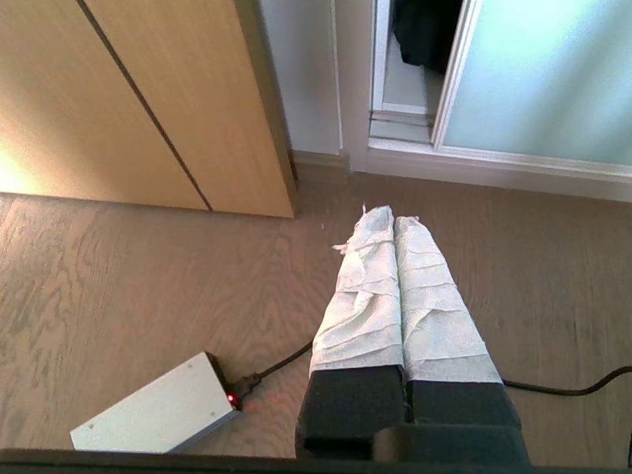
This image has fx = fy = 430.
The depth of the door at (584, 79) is 59 centimeters.
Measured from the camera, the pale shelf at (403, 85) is 85 centimeters away.
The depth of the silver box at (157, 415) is 64 centimeters.
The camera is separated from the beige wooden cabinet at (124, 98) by 56 centimeters.
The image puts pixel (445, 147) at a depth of 79 centimeters.
